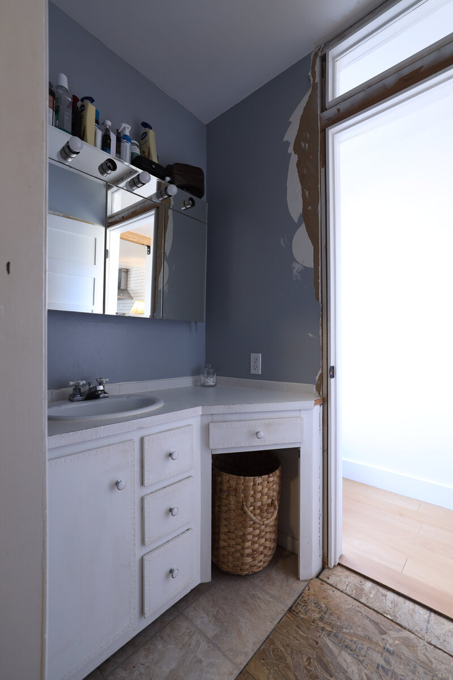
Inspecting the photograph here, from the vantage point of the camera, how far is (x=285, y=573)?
149 cm

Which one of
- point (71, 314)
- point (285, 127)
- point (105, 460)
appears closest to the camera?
point (105, 460)

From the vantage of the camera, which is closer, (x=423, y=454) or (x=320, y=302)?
(x=320, y=302)

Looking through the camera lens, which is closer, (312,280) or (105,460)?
(105,460)

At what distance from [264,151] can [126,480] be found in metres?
1.82

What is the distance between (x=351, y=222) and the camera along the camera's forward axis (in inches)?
102

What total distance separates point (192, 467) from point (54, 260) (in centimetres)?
100

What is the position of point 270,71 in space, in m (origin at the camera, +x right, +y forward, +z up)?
(0.24, 1.79, 1.48)

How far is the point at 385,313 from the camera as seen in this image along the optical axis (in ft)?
7.99

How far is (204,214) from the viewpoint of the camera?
1972mm

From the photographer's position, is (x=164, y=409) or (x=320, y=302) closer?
(x=164, y=409)

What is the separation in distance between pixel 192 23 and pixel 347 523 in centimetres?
276

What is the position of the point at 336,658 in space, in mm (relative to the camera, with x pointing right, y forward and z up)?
(366, 1082, -1064)

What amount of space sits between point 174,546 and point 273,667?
483 millimetres

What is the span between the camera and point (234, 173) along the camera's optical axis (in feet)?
6.59

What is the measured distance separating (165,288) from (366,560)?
170cm

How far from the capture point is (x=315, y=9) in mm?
1453

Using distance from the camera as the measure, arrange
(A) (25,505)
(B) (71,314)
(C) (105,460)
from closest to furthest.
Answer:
(A) (25,505) < (C) (105,460) < (B) (71,314)

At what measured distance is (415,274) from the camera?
228 cm

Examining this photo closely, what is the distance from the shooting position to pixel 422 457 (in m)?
2.23

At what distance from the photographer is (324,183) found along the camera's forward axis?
5.24ft

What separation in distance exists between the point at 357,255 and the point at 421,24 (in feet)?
4.56

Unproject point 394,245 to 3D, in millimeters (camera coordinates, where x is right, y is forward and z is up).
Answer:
(1236, 2375, 691)
